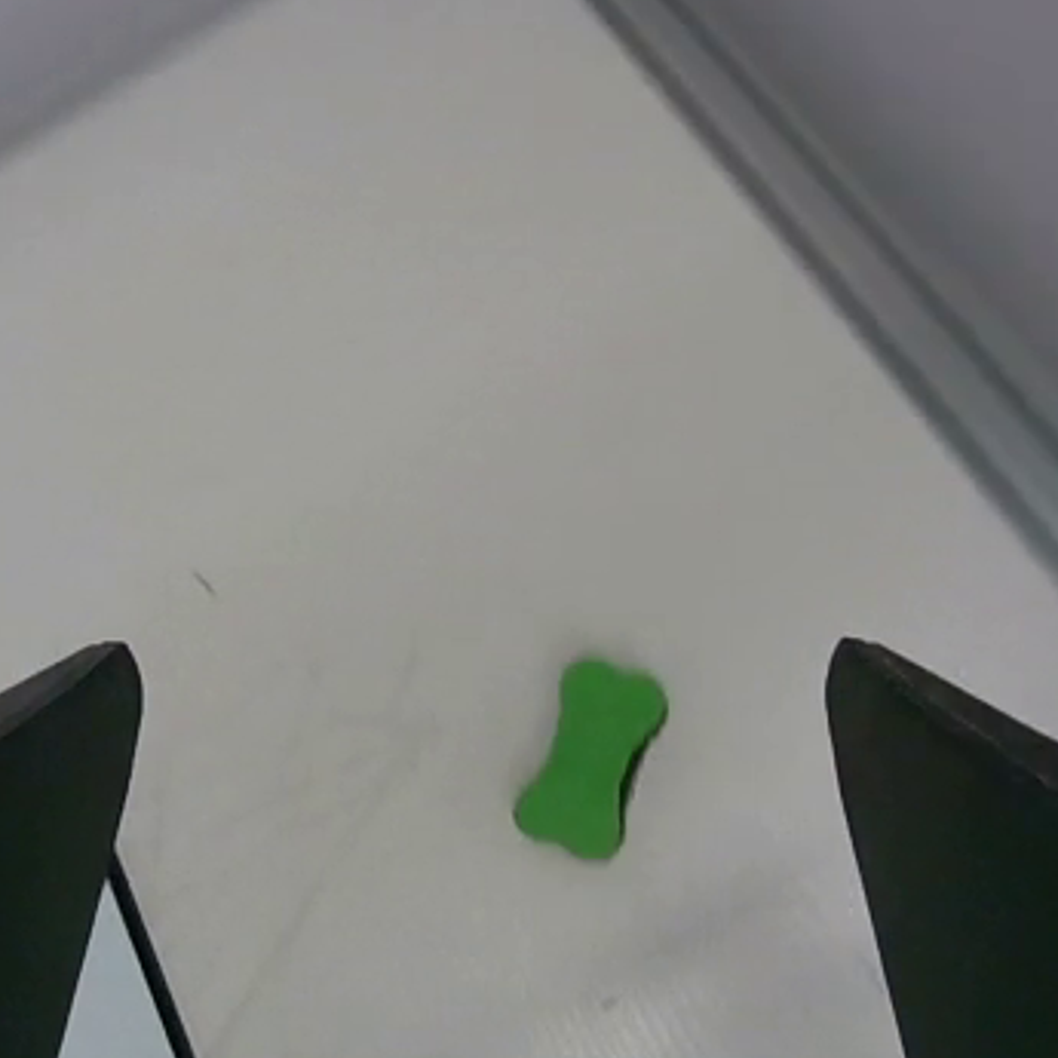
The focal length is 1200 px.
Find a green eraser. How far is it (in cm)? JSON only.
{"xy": [611, 706], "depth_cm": 45.3}
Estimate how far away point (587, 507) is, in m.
0.496
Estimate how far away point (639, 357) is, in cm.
51.9
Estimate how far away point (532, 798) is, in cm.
45.1
